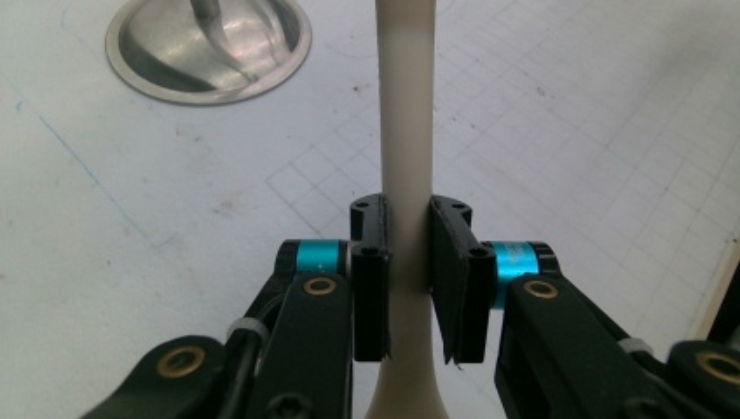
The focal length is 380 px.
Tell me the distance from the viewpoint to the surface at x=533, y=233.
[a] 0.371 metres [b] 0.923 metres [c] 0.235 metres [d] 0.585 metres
c
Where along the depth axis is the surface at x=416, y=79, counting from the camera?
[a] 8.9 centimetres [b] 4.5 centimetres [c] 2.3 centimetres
a
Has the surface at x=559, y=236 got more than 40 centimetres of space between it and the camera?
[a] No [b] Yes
a
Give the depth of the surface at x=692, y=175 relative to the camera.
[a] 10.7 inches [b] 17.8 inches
a
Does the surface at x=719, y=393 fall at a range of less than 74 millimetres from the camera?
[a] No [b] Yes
b
